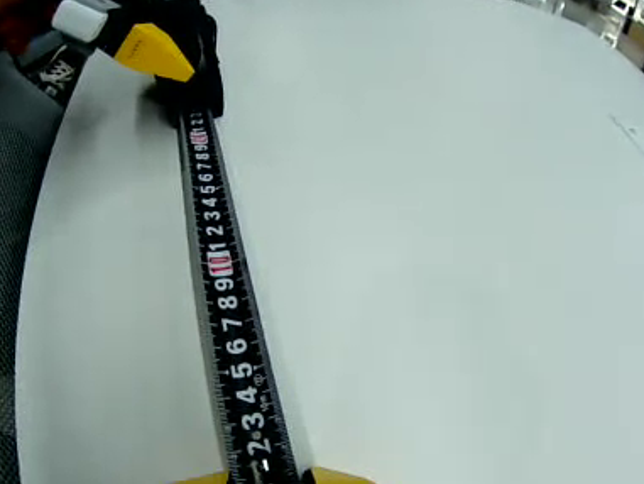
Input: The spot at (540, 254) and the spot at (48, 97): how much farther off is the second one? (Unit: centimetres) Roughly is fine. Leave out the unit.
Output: 9
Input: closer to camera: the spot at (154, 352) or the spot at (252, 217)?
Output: spot at (154, 352)
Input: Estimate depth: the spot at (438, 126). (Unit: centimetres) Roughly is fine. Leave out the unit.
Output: 24
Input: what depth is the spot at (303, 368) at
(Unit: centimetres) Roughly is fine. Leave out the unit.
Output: 14
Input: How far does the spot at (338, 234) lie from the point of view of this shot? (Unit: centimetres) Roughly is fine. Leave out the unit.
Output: 18
